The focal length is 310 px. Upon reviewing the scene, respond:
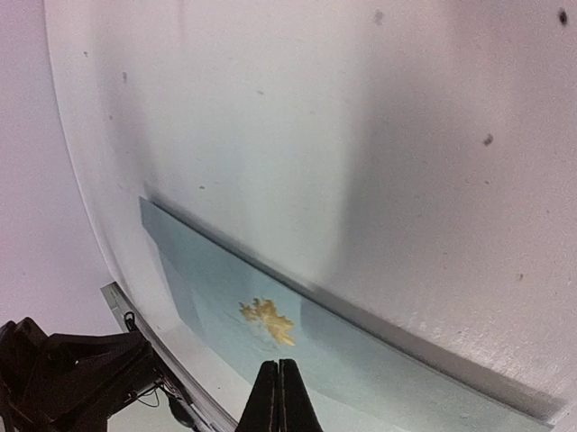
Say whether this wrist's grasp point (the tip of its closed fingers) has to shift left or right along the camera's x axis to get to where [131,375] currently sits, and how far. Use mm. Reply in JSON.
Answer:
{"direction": "left", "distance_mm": 88}

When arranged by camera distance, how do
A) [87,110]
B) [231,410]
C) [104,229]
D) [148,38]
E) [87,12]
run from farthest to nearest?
[104,229], [231,410], [87,110], [87,12], [148,38]

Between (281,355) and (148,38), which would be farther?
(281,355)

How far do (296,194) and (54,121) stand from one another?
51.7cm

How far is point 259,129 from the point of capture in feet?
0.293

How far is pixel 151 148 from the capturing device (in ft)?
0.507

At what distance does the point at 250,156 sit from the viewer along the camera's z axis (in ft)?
0.319

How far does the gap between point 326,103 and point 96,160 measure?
28.7 cm

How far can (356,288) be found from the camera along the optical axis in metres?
0.087

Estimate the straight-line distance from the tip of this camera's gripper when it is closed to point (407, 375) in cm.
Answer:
4.1

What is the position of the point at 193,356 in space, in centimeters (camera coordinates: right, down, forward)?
(-9.4, 14.9, 29.7)

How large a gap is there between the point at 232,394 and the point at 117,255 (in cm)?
25.4

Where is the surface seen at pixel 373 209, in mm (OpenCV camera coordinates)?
(22, -2, 72)

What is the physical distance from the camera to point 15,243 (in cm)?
40.3

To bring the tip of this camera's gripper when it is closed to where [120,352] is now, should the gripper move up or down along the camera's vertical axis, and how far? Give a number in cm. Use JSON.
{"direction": "down", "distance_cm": 2.6}

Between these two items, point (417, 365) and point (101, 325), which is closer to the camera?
point (417, 365)

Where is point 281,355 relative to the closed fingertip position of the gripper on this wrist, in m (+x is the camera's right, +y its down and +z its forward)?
(0.000, 0.015, 0.046)

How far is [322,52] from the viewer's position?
64 mm

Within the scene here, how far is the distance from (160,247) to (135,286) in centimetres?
21.4

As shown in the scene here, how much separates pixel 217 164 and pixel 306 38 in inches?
2.40

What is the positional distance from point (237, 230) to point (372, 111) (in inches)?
2.95

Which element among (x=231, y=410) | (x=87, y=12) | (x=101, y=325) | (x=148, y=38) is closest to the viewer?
(x=148, y=38)

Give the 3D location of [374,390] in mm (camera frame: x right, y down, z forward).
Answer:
(34, 64, 99)

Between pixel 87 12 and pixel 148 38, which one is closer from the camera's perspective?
pixel 148 38

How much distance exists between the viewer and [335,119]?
2.74 inches

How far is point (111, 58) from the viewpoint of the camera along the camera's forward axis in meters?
0.156

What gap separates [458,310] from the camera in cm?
6.5
